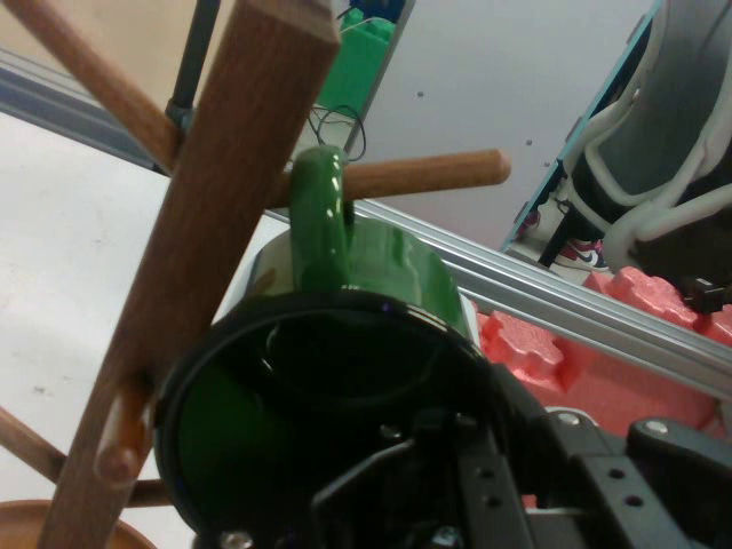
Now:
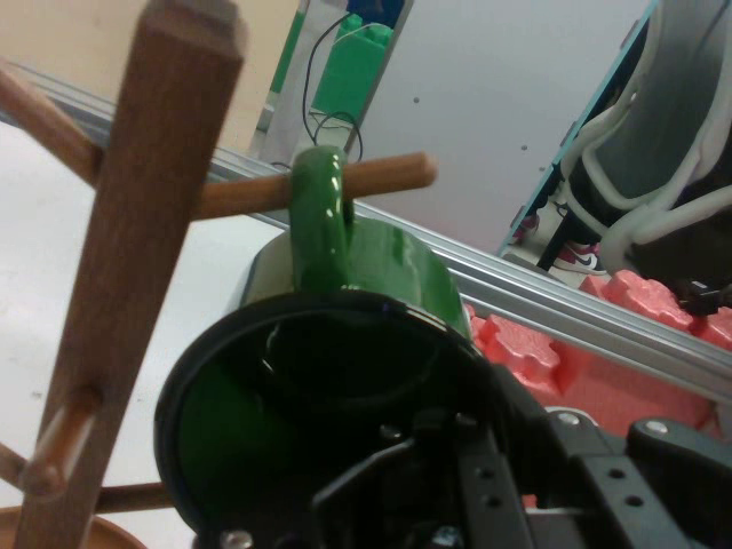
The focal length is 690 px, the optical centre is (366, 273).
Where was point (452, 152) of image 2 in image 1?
[456, 147]
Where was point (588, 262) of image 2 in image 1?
[589, 259]
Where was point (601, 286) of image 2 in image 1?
[605, 283]
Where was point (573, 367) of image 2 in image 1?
[577, 364]
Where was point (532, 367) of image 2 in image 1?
[535, 364]
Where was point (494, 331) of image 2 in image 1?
[498, 327]
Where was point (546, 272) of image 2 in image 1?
[548, 269]
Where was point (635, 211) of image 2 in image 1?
[638, 207]
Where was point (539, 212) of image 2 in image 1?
[540, 208]
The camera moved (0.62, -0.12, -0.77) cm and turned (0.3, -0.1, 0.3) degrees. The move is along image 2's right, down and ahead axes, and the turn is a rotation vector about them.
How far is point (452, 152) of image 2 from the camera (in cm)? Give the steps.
Match in image 1: (456, 147)
Lens distortion: small
Without the rotation = (456, 147) rotated by (-0.3, 0.1, -0.3) degrees = (456, 150)
Disparity in x = 456 - 452 = 4 px, too small to triangulate
Estimated depth ≈ 110.0 cm
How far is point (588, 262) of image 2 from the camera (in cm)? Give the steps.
Match in image 1: (589, 259)
Lens distortion: small
Without the rotation = (589, 259) rotated by (-0.3, 0.1, -0.3) degrees = (590, 261)
Disparity in x = 590 - 588 = 2 px, too small to triangulate
Estimated depth ≈ 213.7 cm
